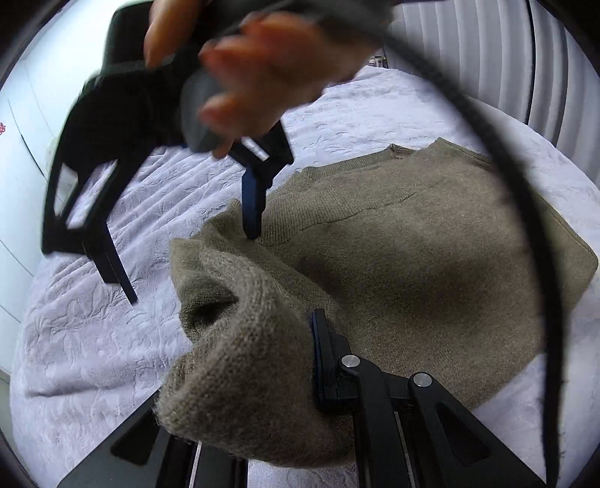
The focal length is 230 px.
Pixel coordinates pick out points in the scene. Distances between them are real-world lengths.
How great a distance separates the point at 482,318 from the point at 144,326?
0.314m

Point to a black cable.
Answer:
(525, 225)

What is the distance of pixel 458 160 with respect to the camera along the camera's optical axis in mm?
235

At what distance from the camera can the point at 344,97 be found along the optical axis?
550 millimetres

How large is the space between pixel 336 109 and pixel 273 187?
346 mm

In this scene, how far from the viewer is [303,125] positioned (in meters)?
0.427

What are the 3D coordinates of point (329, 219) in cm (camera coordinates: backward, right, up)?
(-20.4, 2.5, 3.2)

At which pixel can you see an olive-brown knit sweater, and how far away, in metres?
[413,263], 0.156 metres

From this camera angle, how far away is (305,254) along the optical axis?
18.1 cm

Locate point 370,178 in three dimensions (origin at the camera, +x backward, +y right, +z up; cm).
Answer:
(-23.8, 7.6, 8.5)

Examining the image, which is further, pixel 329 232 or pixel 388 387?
pixel 329 232

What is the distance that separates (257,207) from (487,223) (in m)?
0.207

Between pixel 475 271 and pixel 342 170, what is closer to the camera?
pixel 475 271

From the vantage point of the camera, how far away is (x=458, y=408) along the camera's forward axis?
4.6 cm

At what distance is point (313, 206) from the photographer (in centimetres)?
22.2

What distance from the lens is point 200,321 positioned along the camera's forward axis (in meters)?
0.111

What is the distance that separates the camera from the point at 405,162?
9.83 inches

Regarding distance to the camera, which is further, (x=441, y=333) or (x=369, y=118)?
(x=369, y=118)

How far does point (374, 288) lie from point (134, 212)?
1.439 ft
